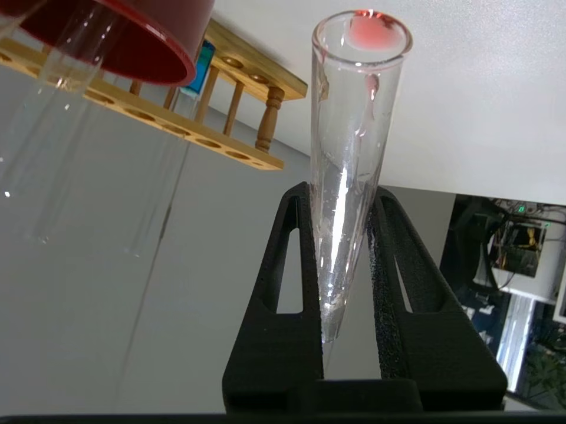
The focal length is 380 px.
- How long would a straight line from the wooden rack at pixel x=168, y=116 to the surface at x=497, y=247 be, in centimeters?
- 282.1 cm
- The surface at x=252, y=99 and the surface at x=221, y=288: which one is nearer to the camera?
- the surface at x=252, y=99
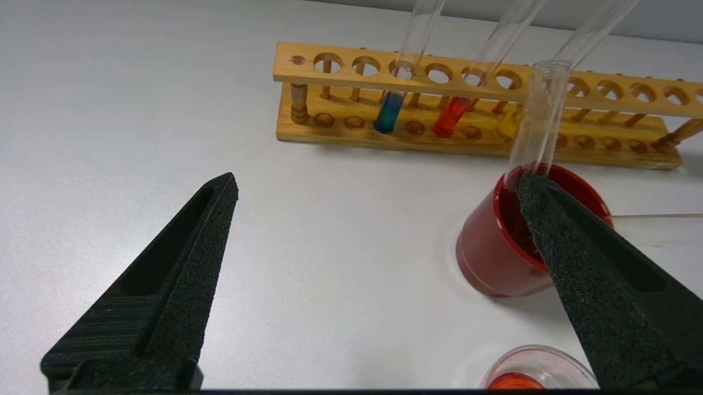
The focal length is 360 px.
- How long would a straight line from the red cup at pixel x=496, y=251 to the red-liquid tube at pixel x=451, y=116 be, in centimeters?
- 14.1 cm
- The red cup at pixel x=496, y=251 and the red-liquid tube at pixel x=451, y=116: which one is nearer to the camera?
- the red cup
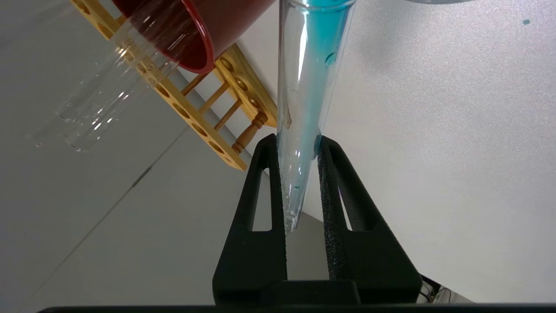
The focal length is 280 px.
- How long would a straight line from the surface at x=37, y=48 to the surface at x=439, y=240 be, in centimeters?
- 58.0 cm
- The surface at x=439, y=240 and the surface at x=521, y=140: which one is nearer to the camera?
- the surface at x=521, y=140
